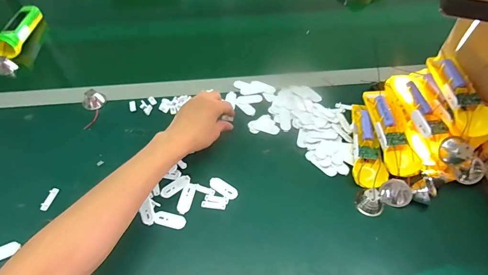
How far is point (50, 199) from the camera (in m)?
0.485
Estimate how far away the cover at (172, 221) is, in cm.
46.5
